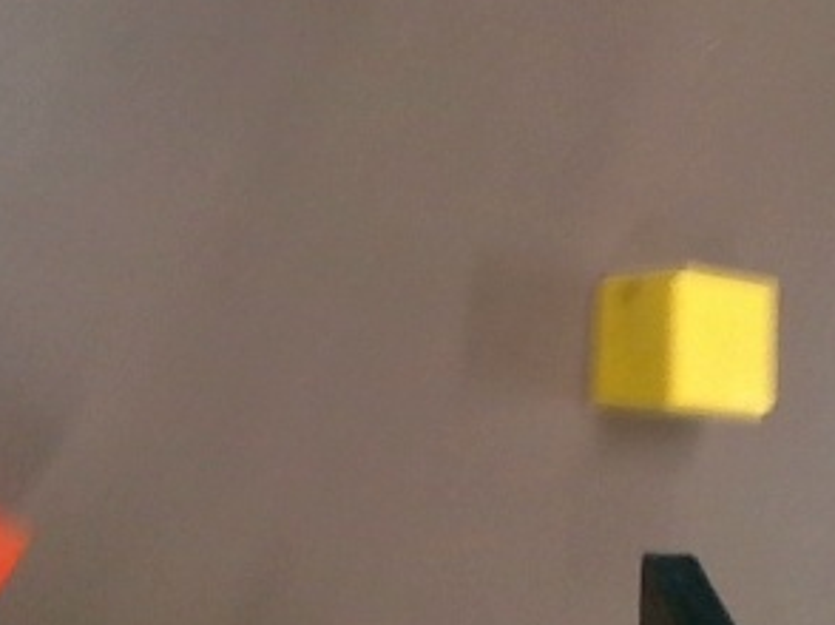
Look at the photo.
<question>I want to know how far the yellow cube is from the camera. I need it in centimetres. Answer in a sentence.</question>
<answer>Relative to the camera, the yellow cube sits at a depth of 40 cm.</answer>
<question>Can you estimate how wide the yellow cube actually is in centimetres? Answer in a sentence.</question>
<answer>Width-wise, the yellow cube comes in at 7 cm.</answer>
